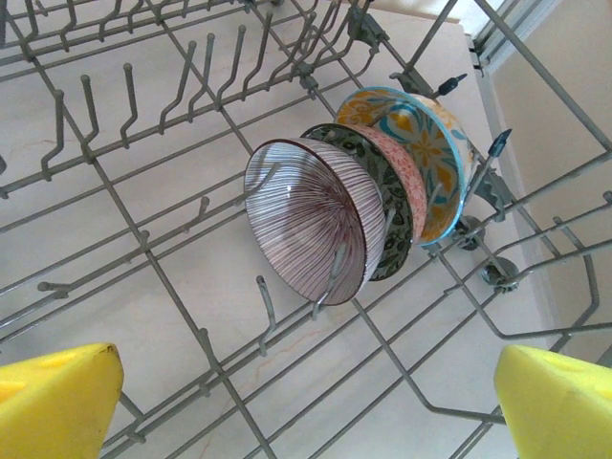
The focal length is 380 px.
Say the depth of the spot at pixel (429, 67). [centimeters] Round it. Number only.

45

Depth estimate for the spot at pixel (163, 290), please. [centimeters] Round it. Number only.

29

Measure how far the spot at pixel (17, 65) and the spot at pixel (72, 193) are from each other. [centimeters] Round it. Number only.

12

Camera distance of the spot at pixel (468, 426) (centimeters)? Round it. Number only.

30

How far away from the viewer does the spot at pixel (37, 73) sit (centimeters)? Round it. Number only.

31

Range to the spot at pixel (17, 65) (centimeters)? Round it. Number only.

31

Calculate the distance from the spot at pixel (468, 426) to the spot at pixel (163, 290). [centimeters] Round it. Number only.

26

Between the spot at pixel (37, 73) and the spot at pixel (60, 32), how far is it (centimeters)? Round it. Number only.

4

